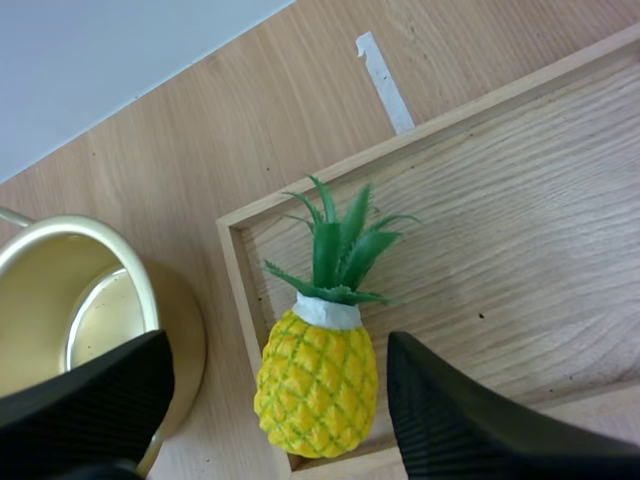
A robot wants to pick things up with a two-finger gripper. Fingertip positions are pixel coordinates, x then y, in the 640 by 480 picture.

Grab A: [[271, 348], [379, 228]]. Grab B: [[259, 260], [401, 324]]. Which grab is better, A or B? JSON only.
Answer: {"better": "B", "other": "finger_hits_object"}

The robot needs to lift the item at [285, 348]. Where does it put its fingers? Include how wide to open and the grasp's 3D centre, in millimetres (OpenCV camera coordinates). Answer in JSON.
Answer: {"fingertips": [[273, 302], [399, 330]], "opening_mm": 69, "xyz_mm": [5, 37, 198]}

